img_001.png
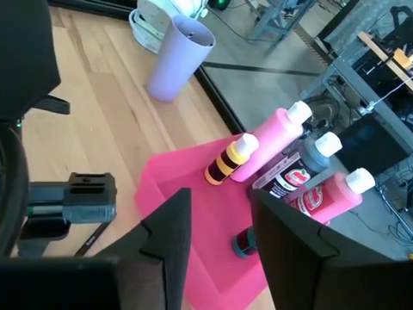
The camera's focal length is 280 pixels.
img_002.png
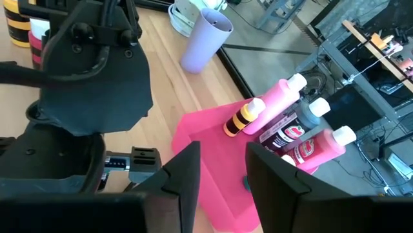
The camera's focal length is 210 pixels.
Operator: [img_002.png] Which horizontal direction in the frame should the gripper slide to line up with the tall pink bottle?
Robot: right
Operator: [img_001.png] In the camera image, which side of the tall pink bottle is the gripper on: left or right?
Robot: left
